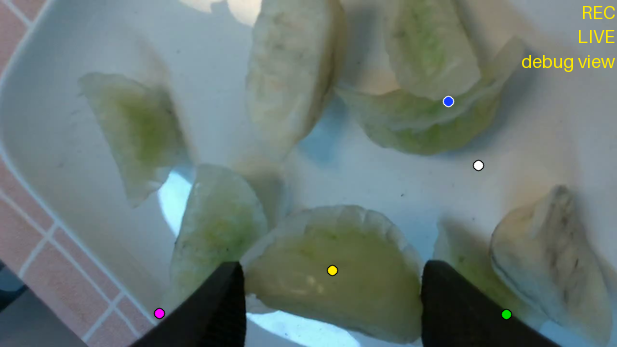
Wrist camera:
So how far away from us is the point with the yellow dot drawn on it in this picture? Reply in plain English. It's 4.4 in away.
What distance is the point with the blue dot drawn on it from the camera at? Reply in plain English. Roughly 5.3 in.
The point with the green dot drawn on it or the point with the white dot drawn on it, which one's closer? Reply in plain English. The nearer one is the point with the green dot drawn on it.
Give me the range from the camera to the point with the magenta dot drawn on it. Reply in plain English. The camera is 7.6 in from the point with the magenta dot drawn on it.
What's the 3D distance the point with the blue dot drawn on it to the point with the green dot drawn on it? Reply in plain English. Close to 2.8 in.
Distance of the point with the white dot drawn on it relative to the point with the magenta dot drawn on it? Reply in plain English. About 5.7 in apart.
